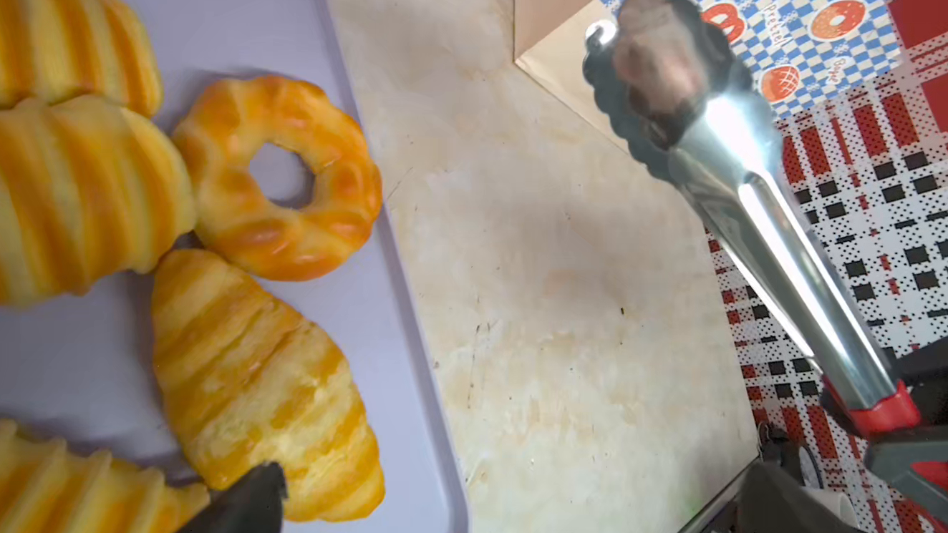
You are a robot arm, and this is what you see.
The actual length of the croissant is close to 5 in.
